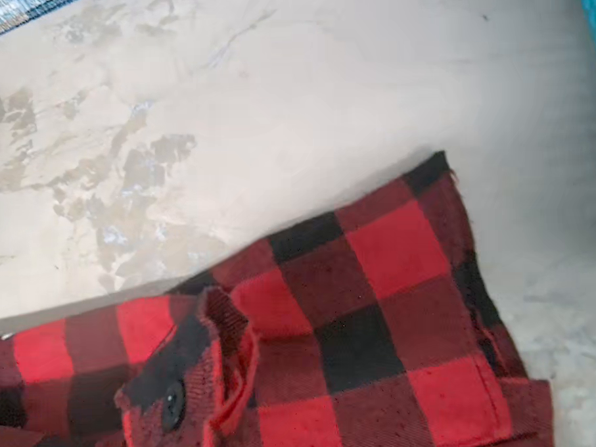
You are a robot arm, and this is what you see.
How much farther off is the surface at column 2, row 83 than the surface at column 60, row 183?
[a] 11.0 cm
[b] 6.4 cm
b
Depth to the surface at column 562, row 408, please.
[a] 22.1 cm
[b] 83.4 cm
[c] 43.0 cm
a
What's the difference between how far the surface at column 219, row 26 is and how far the surface at column 503, row 108 is from the camera?
[a] 26.3 cm
[b] 14.2 cm
[c] 7.7 cm
c
Tell me the distance between the surface at column 2, row 83 and the surface at column 219, row 26.
[a] 10.9 cm
[b] 5.2 cm
[c] 2.5 cm
[d] 22.6 cm
d
Say the depth of the surface at column 271, row 254.
[a] 7.3 cm
[b] 25.3 cm
[c] 13.6 cm
[d] 4.0 cm
b
Compute the norm of the vector from the surface at column 209, row 229 to the surface at column 503, row 108.
[a] 9.4 cm
[b] 35.8 cm
[c] 18.3 cm
c
Work out how far the surface at column 209, row 229 is from the camera's viewpoint.
[a] 58.7 cm
[b] 233.7 cm
[c] 117.1 cm
[d] 29.4 cm
d
